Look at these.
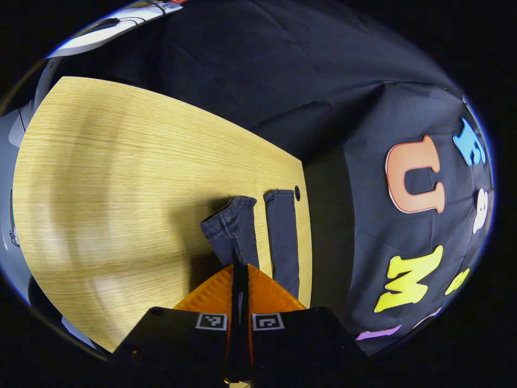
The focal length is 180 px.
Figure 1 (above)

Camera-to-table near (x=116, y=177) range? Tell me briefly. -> Depth: 11.2 centimetres.
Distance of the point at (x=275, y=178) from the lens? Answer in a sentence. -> The depth is 40.6 centimetres.
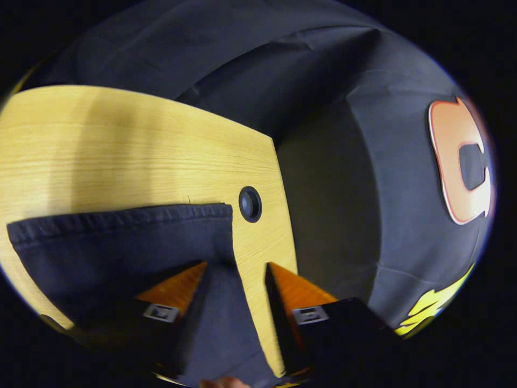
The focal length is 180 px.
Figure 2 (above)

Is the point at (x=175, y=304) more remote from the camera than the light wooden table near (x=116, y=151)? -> no
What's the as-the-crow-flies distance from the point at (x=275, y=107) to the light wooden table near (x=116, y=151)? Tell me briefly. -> Close to 28.9 centimetres.
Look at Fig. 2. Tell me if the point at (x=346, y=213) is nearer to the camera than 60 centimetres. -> yes
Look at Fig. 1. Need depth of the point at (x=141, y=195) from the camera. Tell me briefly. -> Approximately 13.5 centimetres.
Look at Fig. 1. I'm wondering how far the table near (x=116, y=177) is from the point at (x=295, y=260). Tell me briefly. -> Close to 44.1 centimetres.
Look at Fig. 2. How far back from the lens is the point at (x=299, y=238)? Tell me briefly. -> 29.8 centimetres, roughly.
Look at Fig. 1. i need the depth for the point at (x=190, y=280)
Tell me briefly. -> 16.2 centimetres from the camera.
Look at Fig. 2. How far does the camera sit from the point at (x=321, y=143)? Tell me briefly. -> 26.2 centimetres or so.
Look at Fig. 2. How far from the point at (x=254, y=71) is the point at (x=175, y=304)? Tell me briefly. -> ~42.7 centimetres
